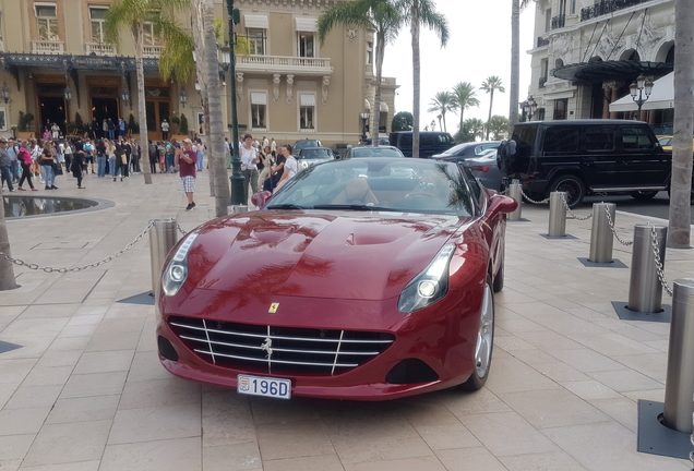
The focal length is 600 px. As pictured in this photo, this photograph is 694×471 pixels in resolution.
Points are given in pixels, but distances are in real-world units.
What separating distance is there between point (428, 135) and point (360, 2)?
7.60 metres

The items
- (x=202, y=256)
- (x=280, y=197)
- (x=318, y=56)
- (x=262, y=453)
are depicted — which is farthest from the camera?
(x=318, y=56)

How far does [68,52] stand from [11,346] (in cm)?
3762

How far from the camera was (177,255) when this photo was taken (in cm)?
392

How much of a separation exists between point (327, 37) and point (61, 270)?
39.2 meters

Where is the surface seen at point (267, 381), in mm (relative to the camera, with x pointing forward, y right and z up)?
(3225, -428, -788)

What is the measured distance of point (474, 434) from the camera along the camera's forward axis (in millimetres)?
3367

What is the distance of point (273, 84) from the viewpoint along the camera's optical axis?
42.2 m

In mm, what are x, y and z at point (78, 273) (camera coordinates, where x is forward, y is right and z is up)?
(7691, -3472, -486)

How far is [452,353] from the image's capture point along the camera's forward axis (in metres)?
3.37

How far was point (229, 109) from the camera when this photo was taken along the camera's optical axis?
41438 mm

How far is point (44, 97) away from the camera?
38.2m

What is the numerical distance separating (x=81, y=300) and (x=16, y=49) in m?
36.5

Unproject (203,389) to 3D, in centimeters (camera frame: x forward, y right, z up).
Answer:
(396, -95, -103)

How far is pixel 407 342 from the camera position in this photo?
3.18 m

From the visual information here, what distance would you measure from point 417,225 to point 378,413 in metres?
1.29

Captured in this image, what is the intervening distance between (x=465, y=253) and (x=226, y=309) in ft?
4.87

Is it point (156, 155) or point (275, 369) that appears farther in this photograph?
point (156, 155)

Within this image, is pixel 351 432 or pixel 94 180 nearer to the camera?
pixel 351 432

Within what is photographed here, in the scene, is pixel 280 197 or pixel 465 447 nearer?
pixel 465 447

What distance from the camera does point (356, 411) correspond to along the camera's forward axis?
363cm

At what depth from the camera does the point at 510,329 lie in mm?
5328

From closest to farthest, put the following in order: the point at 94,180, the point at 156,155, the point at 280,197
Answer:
the point at 280,197, the point at 94,180, the point at 156,155
